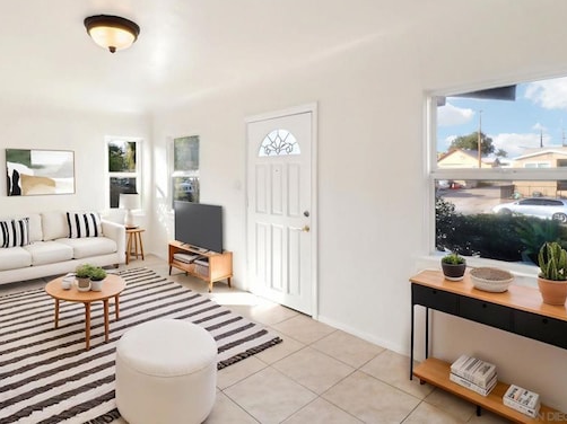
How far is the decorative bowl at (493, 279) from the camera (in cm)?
218.2
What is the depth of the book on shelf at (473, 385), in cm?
214.9
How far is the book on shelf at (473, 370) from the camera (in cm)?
220.3
